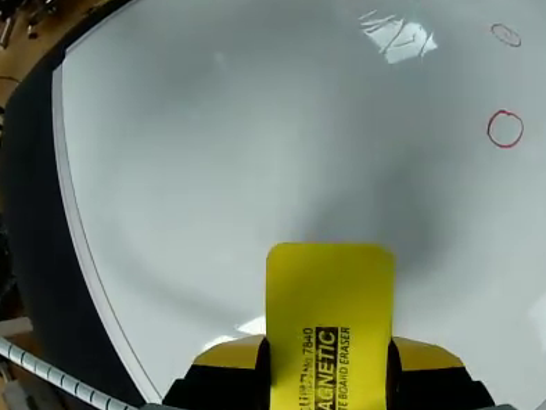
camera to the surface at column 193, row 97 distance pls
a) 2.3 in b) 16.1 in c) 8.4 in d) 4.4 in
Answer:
c
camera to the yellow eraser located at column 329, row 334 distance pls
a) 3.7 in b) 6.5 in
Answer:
a
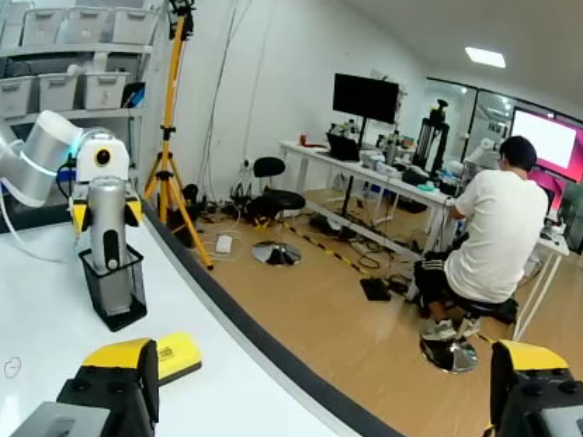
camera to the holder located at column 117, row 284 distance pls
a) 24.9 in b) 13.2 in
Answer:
b
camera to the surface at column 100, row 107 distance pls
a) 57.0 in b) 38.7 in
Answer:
a
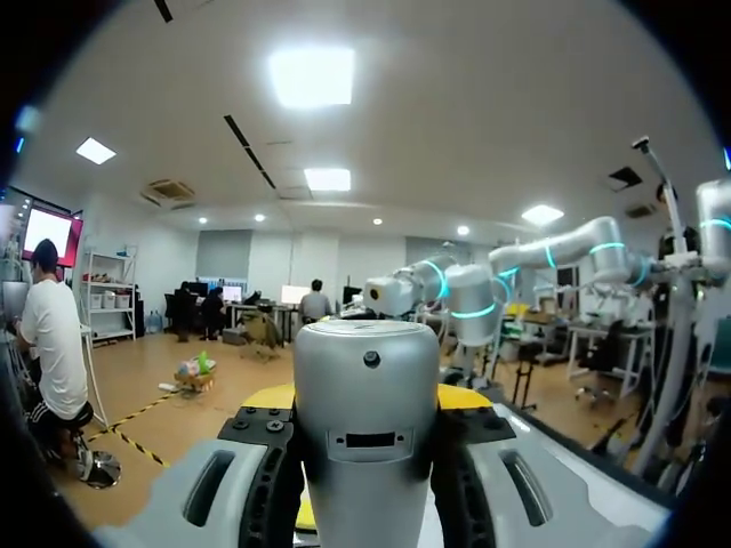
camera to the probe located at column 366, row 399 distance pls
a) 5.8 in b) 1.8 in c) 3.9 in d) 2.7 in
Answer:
d
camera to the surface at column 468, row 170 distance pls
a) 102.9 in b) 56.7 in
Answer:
a
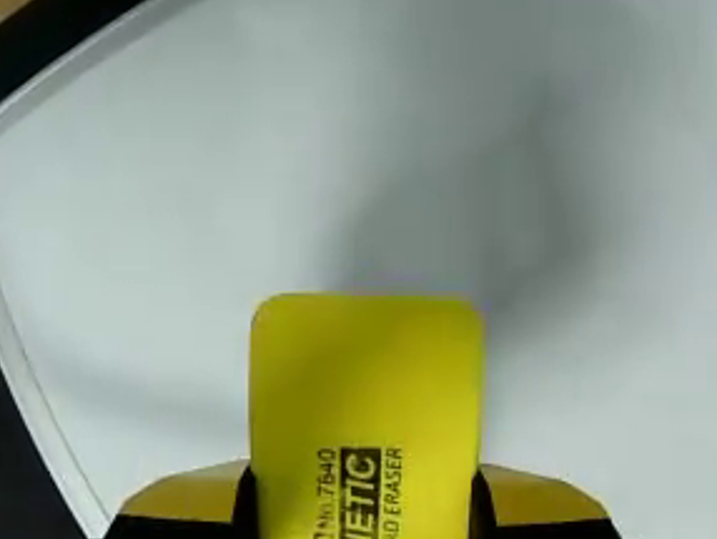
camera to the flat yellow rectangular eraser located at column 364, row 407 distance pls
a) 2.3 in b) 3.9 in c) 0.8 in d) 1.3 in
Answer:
b
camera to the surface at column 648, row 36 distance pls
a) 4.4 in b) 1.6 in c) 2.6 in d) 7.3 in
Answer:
d
